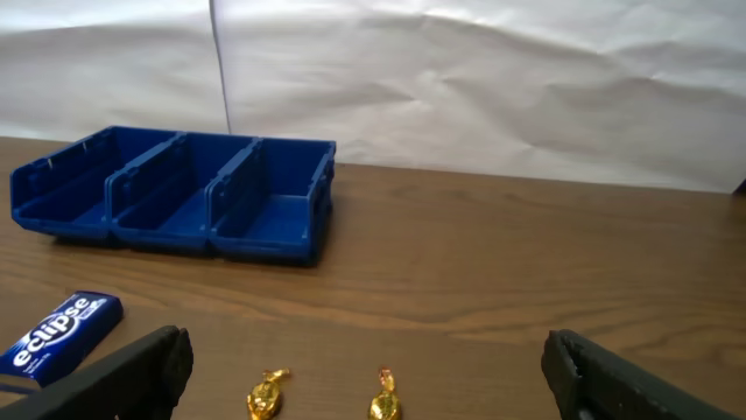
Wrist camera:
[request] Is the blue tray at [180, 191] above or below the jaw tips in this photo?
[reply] above
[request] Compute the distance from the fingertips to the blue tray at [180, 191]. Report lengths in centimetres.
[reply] 43.9
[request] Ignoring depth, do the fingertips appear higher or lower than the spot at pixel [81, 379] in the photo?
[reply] higher
